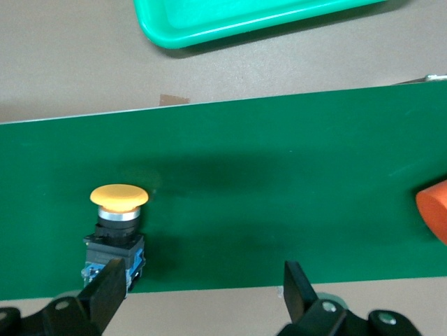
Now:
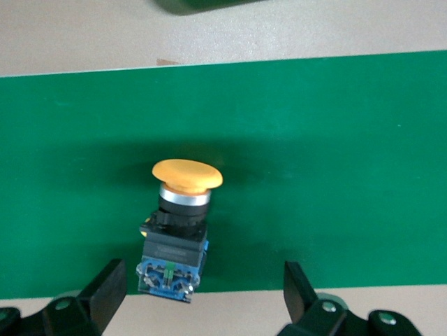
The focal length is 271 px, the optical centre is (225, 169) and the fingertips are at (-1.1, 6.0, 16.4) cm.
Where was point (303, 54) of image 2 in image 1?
[282, 87]
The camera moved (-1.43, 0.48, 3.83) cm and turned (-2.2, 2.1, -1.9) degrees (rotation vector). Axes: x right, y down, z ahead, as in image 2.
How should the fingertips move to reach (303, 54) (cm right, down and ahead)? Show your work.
Same point in image 1: (282, 87)
Lens distortion: small
With the camera's turn undone = (282, 87) rotated by (2.2, -2.1, 1.9) degrees = (275, 78)
Disparity in x = 275 - 303 = -28 px
Pixels from centre = 275 - 225 = 50 px
Depth = (focal length × move right - pixels from centre × move ahead) / disparity = (271 × (-1.43) - 50 × 3.83) / (-28) = (-387.53 - 191.5) / (-28) = -579.03 / (-28) = 20.7 cm
Right of the camera = (x - centre x) × depth / focal length = (303 - 225) × 20.7 / 271 = 6.0 cm
Down from the camera = (y - centre y) × depth / focal length = (54 - 169) × 20.7 / 271 = -8.8 cm
From the fingertips = (right, down, depth) - fingertips = (6.0, -8.8, 20.7) - (-1.1, 6.0, 16.4) = (7.1, -14.8, 4.3) cm
If I closed now, would that point be between the fingertips? no
